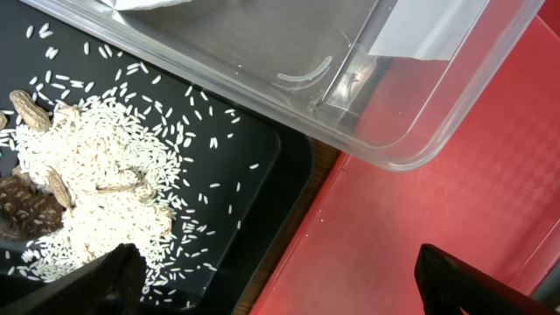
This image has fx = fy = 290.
Operator: Please estimate how far the red tray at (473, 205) lies ahead of the gripper tips along its pointing axis. Answer in a sentence.
Robot: The fingertips would draw level with the red tray after a forward move of 15.2 centimeters.
Operator: Where is the red tray left-right relative to the gripper fingers, and how far? Answer in a sentence.
Robot: To be in line with the red tray, the fingertips should slide 18.5 centimeters to the right.
